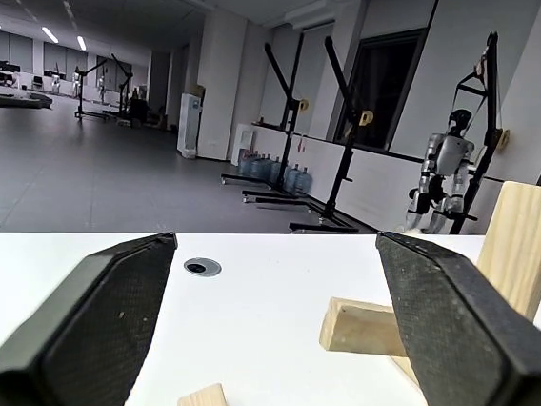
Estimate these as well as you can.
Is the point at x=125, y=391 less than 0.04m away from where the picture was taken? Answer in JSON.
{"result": false}
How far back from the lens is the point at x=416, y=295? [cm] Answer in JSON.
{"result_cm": 7.1}
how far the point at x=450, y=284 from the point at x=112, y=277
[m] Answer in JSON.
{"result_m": 0.073}
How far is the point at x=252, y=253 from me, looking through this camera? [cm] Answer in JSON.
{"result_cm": 53.1}
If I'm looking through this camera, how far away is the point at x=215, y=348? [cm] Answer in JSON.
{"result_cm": 30.0}
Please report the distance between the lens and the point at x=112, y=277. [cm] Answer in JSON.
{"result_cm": 6.5}
